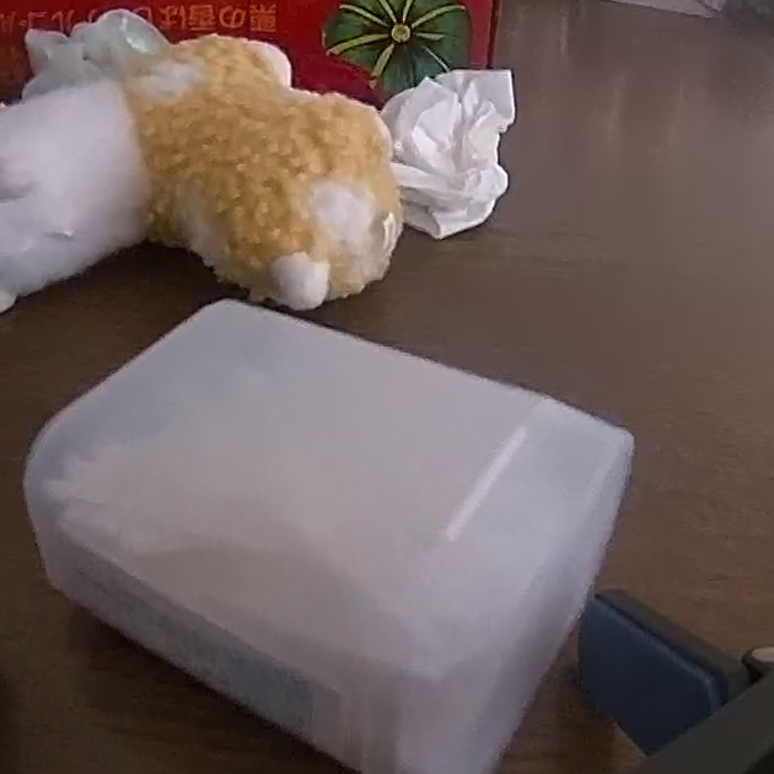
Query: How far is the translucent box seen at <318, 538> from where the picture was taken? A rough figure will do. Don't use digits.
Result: One hundred twenty-six millimetres.
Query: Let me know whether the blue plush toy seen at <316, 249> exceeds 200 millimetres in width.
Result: No blue plush toy in view.
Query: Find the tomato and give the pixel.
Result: Not in view.
